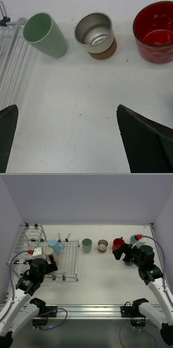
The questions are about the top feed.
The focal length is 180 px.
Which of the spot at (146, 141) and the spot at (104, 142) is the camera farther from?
spot at (104, 142)
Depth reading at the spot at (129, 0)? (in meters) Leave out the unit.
0.445
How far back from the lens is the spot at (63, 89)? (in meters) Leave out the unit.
0.434
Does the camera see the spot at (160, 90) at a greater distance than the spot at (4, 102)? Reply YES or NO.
NO
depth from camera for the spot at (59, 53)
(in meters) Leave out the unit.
0.442
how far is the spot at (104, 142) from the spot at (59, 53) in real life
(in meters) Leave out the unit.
0.233
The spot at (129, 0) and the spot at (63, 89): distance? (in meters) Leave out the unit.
0.271
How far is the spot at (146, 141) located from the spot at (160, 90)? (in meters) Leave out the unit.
0.289
